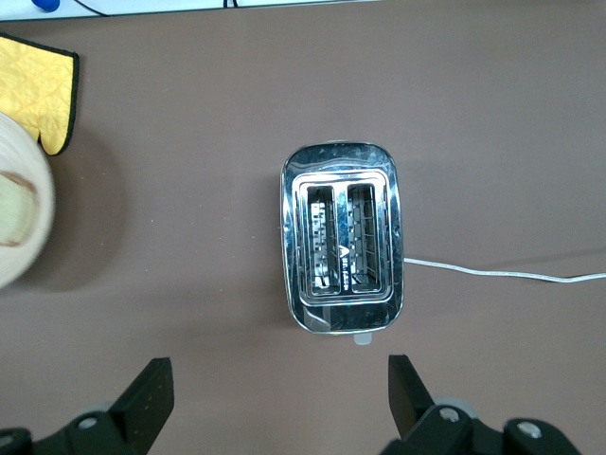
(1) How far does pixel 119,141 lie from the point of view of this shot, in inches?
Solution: 26in
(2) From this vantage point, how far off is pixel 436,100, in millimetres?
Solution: 646mm
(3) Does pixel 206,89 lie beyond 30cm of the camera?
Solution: yes
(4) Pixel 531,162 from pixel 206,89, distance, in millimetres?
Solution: 592mm
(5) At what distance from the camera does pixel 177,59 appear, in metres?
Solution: 0.65m
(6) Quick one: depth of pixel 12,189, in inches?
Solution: 24in
